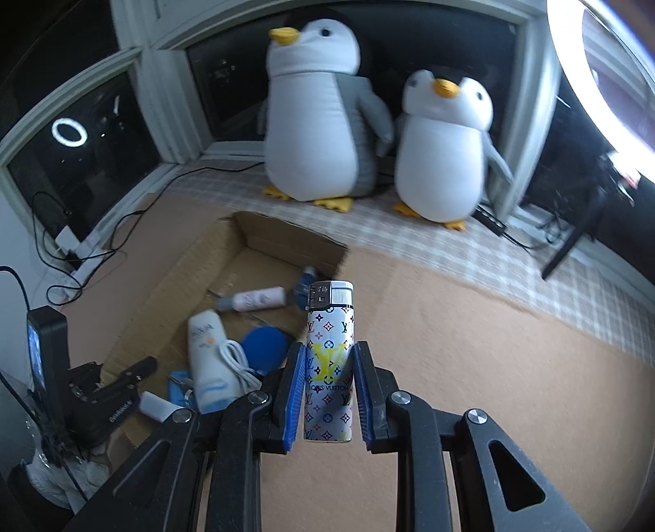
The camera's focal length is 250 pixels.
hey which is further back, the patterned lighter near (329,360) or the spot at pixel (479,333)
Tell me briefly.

It would be the spot at pixel (479,333).

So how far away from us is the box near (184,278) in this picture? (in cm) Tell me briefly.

The depth is 25.5 cm.

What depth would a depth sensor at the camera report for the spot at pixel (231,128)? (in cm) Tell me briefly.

49.7 cm from the camera.

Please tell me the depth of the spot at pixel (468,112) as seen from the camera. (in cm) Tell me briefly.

Around 19.5 cm.

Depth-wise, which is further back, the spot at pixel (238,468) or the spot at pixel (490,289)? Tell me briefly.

It would be the spot at pixel (490,289).

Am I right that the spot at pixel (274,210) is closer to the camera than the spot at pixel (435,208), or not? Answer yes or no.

no

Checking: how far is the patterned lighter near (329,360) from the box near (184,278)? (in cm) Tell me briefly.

Approximately 22.4 cm.

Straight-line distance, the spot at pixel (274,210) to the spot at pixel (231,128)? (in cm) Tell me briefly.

Just about 32.9 cm.

